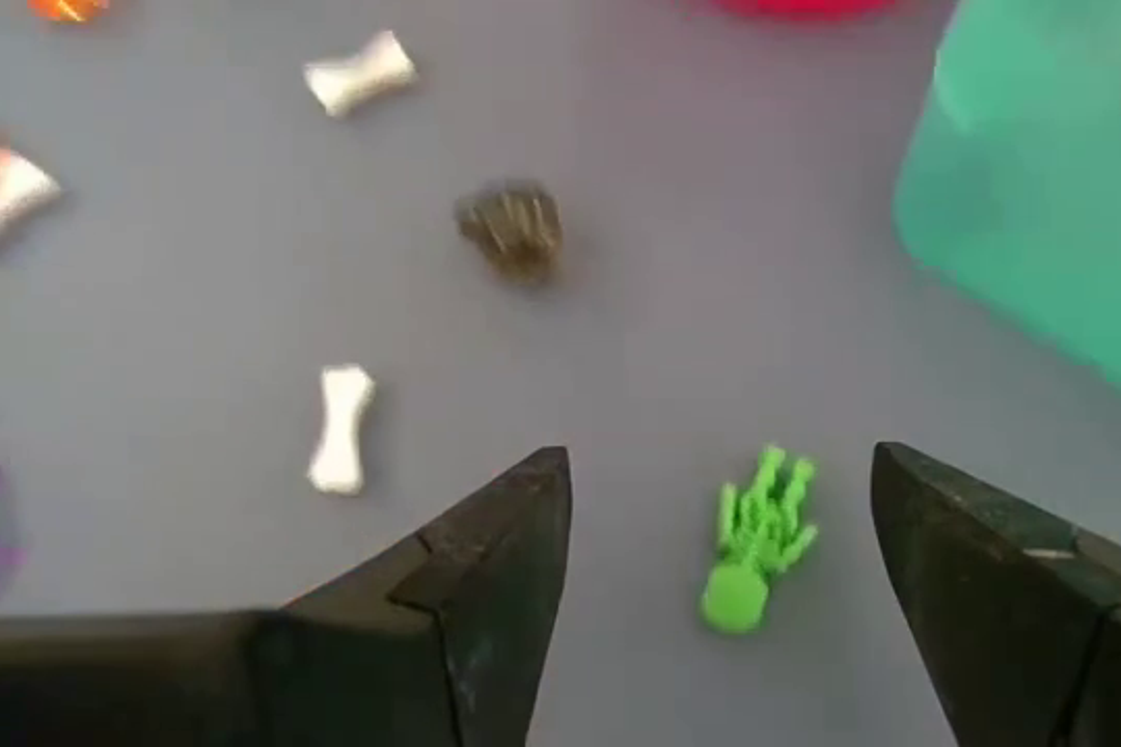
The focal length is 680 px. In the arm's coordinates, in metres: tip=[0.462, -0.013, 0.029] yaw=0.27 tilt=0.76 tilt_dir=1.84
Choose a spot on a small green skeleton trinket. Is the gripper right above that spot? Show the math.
Small green skeleton trinket: pixel (767, 540)
Going straight down, the gripper lands at: (708, 516)
Error right in the image ≈ 0.011 m
Error up in the image ≈ -0.005 m
Image right, in the arm's axes = (cos(yaw), sin(yaw)) = (cos(0.27), sin(0.27)) = (0.964, 0.267)
Image up, in the arm's axes = (-sin(yaw), cos(yaw)) = (-0.267, 0.964)
Move = error right × image right + error up × image up = 0.011 × (0.964, 0.267) + (-0.005) × (-0.267, 0.964) = (0.012, -0.002) m
New position = tip + move = (0.462, -0.013) + (0.012, -0.002) = (0.474, -0.015) m
Distance to move = √(0.012² + (-0.002)²) = 0.012 m
Lined up (within 0.02 m)? 0.012 < 0.02, so yes
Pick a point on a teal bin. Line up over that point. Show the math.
Teal bin: pixel (1107, 200)
Going straight down, the gripper lands at: (708, 516)
Error right in the image ≈ 0.100 m
Error up in the image ≈ 0.077 m
Image right, in the arm's axes = (cos(yaw), sin(yaw)) = (cos(0.27), sin(0.27)) = (0.964, 0.267)
Image up, in the arm's axes = (-sin(yaw), cos(yaw)) = (-0.267, 0.964)
Move = error right × image right + error up × image up = 0.100 × (0.964, 0.267) + 0.077 × (-0.267, 0.964) = (0.076, 0.101) m
New position = tip + move = (0.462, -0.013) + (0.076, 0.101) = (0.538, 0.088) m
Distance to move = √(0.076² + 0.101²) = 0.126 m
Lined up before the move (within 0.02 m)? 0.126 ≥ 0.02, so no
